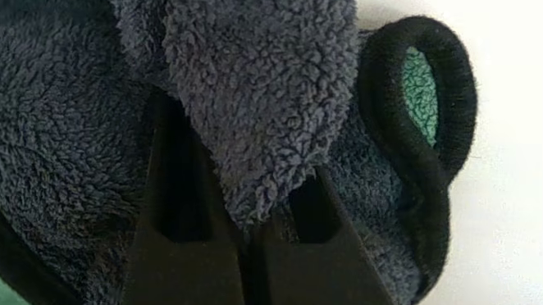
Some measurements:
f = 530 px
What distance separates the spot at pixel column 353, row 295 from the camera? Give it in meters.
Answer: 0.079 meters
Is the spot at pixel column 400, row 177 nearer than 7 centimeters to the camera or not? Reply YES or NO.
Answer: NO
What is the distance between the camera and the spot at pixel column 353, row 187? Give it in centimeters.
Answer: 13.7 centimeters
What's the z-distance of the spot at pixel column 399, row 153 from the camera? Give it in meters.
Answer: 0.139 meters
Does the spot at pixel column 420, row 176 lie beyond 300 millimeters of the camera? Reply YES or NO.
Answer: NO
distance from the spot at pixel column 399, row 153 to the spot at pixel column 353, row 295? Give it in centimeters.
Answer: 6.6 centimeters
